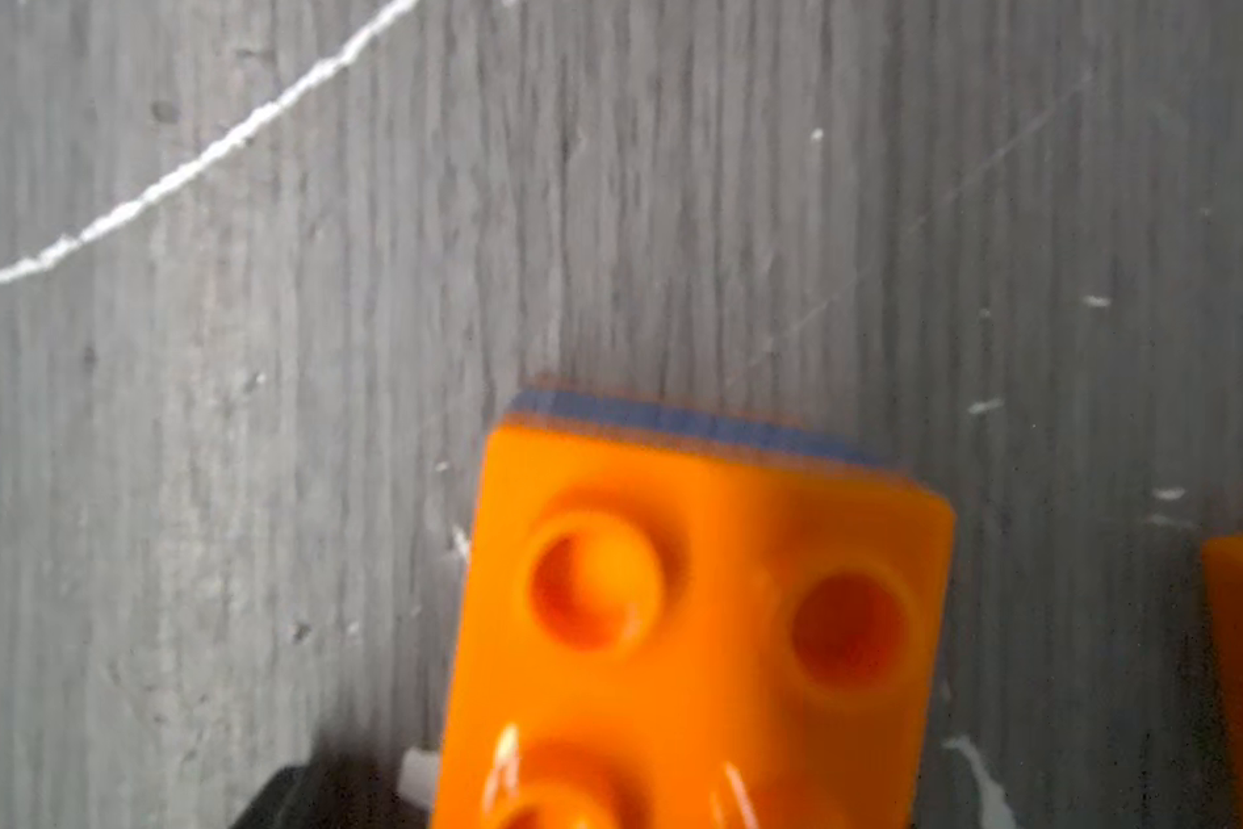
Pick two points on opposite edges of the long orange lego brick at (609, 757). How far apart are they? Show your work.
Actual size: about 3.3 cm
Opposite edges: (443, 733), (911, 802)
Size in pixels = sqrt((911 - 443)^2 + (802 - 733)^2) = 473 px
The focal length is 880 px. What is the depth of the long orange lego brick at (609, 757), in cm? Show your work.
Depth = focal length * actual size / size in pixels = 880 * 3.3 / 473 = 6.1 cm
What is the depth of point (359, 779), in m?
0.095
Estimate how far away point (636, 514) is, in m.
0.060
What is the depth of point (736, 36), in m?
0.094
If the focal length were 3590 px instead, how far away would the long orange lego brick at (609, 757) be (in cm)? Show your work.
Depth = focal length * actual size / size in pixels = 3590 * 3.3 / 473 = 25.0 cm
